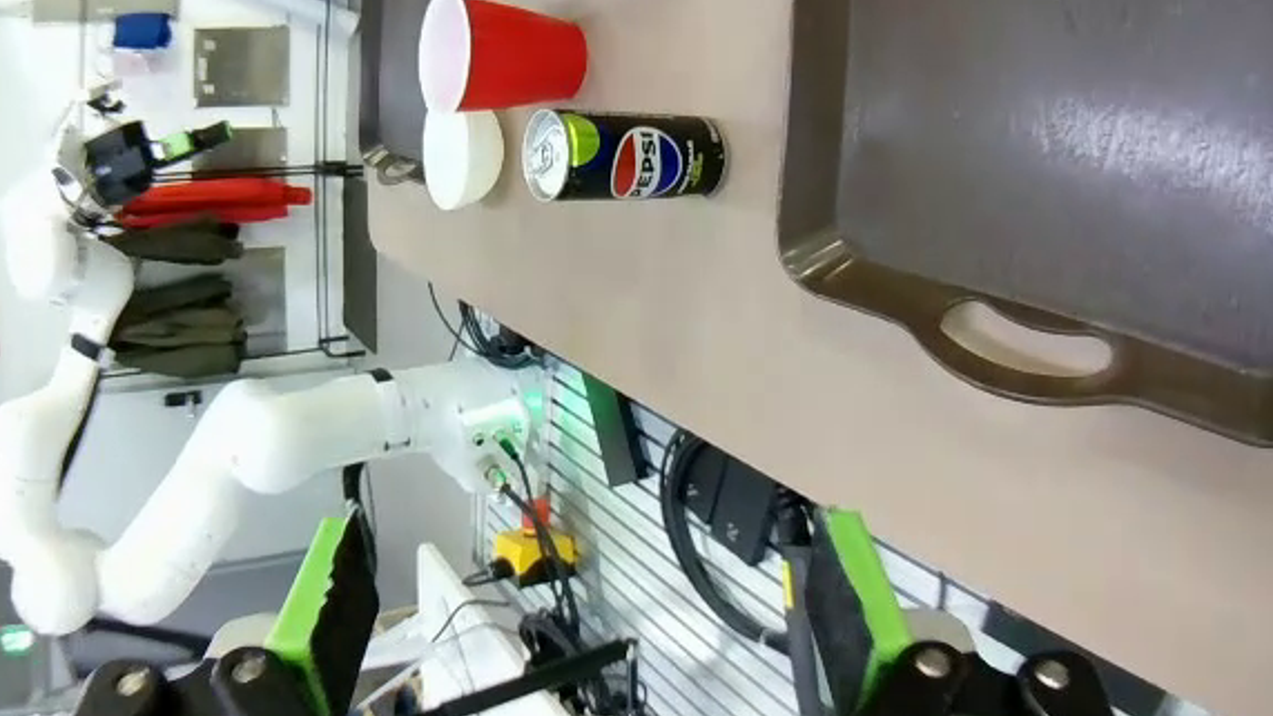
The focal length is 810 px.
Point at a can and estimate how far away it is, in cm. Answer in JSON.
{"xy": [580, 157], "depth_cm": 42.5}
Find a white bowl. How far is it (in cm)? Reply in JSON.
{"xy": [462, 152], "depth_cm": 72.8}
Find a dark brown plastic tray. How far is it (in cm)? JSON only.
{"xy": [1037, 108], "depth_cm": 29.9}
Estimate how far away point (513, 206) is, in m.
0.737
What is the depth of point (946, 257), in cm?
35.1
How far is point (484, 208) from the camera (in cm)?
79.1
